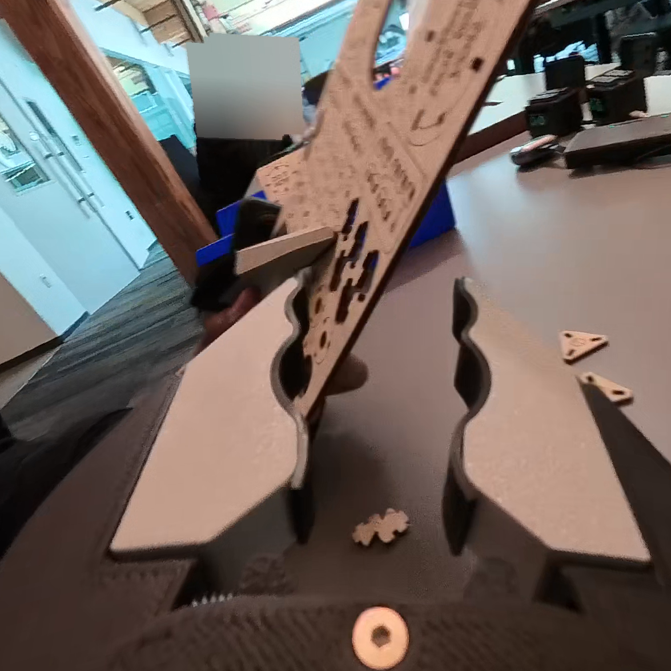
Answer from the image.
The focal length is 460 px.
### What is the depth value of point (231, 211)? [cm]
66.2

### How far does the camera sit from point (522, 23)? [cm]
9.5

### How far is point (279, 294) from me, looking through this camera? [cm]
12.1

